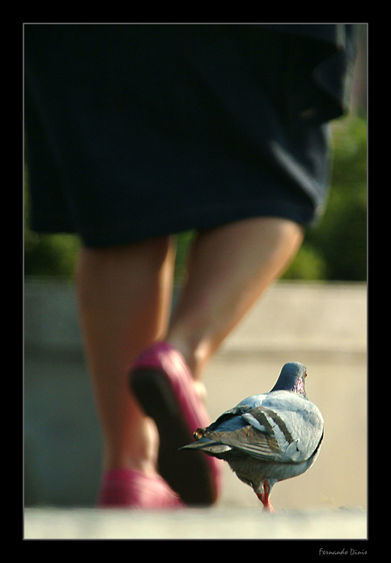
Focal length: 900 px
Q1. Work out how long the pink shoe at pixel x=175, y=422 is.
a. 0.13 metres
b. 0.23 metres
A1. b

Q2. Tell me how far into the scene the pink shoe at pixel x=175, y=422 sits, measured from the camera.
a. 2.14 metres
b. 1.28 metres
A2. b

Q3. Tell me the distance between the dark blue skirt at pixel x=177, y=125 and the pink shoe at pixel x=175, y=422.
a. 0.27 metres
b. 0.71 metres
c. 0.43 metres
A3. c

